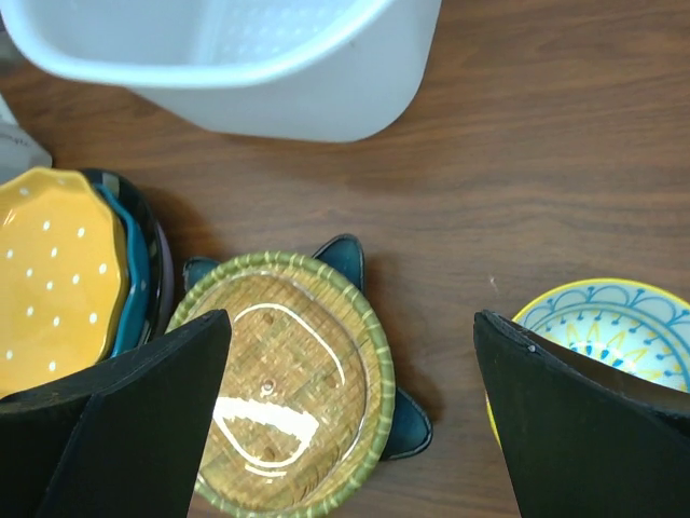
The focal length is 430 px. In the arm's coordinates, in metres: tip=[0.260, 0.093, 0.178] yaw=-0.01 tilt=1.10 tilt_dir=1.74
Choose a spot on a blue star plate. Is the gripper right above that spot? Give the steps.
Blue star plate: at (404, 426)
Spot straight below the gripper: (427, 332)
Offset right in the picture ≈ -0.010 m
Offset up in the picture ≈ -0.060 m
Picture right, in the arm's axes = (cos(yaw), sin(yaw)) = (cos(-0.01), sin(-0.01)) = (1.000, -0.010)
Picture up, in the arm's axes = (-sin(yaw), cos(yaw)) = (0.010, 1.000)
Move = offset right × picture right + offset up × picture up = -0.010 × (1.000, -0.010) + (-0.060) × (0.010, 1.000) = (-0.011, -0.060) m
Goal = tip + move = (0.260, 0.093) + (-0.011, -0.060) = (0.249, 0.033) m
Length of the move = √((-0.011)² + (-0.060)²) = 0.061 m
Lined up (within 0.02 m)? 0.061 ≥ 0.02, so no
